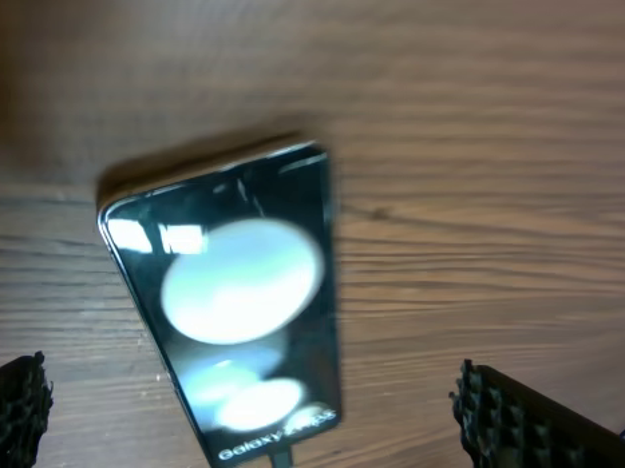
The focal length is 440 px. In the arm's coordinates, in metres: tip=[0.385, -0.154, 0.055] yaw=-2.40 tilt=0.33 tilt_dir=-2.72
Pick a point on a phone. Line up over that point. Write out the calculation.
Phone: pixel (218, 229)
Spot straight below the gripper: (202, 247)
Gap right in the picture ≈ 0.006 m
Gap up in the picture ≈ 0.007 m
Picture right, in the arm's axes = (cos(yaw), sin(yaw)) = (cos(-2.40), sin(-2.40)) = (-0.737, -0.675)
Picture up, in the arm's axes = (-sin(yaw), cos(yaw)) = (0.675, -0.737)
Move = gap right · picture right + gap up · picture up = 0.006 · (-0.737, -0.675) + 0.007 · (0.675, -0.737) = (0.000, -0.009) m
New position = tip + move = (0.385, -0.154) + (0.000, -0.009) = (0.385, -0.163) m
Distance to move = √(0.000² + (-0.009)²) = 0.009 m
Lined up already (within 0.02 m)? 0.009 < 0.02, so yes
